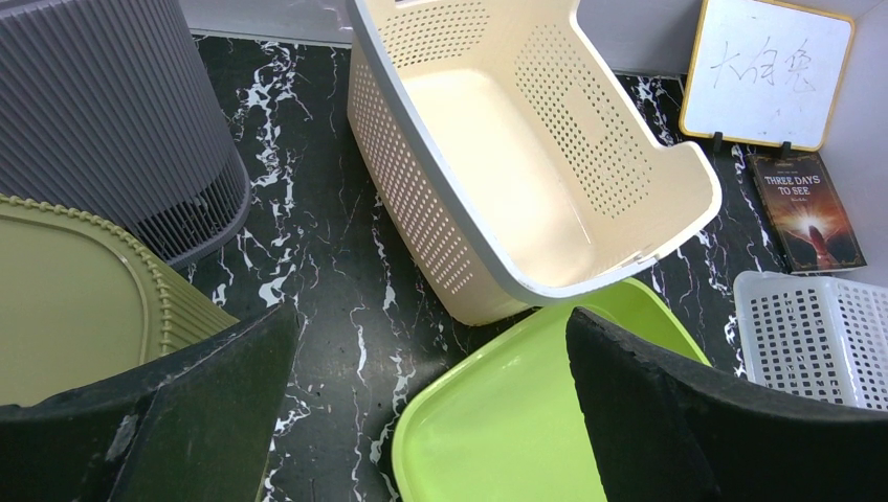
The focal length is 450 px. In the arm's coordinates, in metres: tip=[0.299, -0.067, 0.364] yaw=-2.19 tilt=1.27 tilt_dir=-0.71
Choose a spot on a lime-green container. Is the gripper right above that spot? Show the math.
Lime-green container: at (491, 438)
Where the gripper would land: (337, 397)
Gap right in the image: about 0.169 m
Gap up in the image: about -0.038 m
Image right, in the arm's axes = (cos(yaw), sin(yaw)) = (cos(-2.19), sin(-2.19)) = (-0.580, -0.814)
Image up, in the arm's axes = (-sin(yaw), cos(yaw)) = (0.814, -0.580)
Move = gap right * image right + gap up * image up = 0.169 * (-0.580, -0.814) + (-0.038) * (0.814, -0.580) = (-0.129, -0.116) m
New position = tip + move = (0.299, -0.067) + (-0.129, -0.116) = (0.170, -0.183) m
Distance to move = sqrt((-0.129)^2 + (-0.116)^2) = 0.173 m
Lined up (within 0.02 m)? 0.173 >= 0.02, so no
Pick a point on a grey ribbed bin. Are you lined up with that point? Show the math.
Grey ribbed bin: at (118, 151)
Where the gripper would land: (337, 397)
Gap right in the image: about -0.172 m
Gap up in the image: about 0.138 m
Image right, in the arm's axes = (cos(yaw), sin(yaw)) = (cos(-2.19), sin(-2.19)) = (-0.580, -0.814)
Image up, in the arm's axes = (-sin(yaw), cos(yaw)) = (0.814, -0.580)
Move = gap right * image right + gap up * image up = -0.172 * (-0.580, -0.814) + 0.138 * (0.814, -0.580) = (0.212, 0.060) m
New position = tip + move = (0.299, -0.067) + (0.212, 0.060) = (0.511, -0.007) m
Distance to move = sqrt(0.212^2 + 0.060^2) = 0.220 m
Lined up (within 0.02 m)? 0.220 >= 0.02, so no
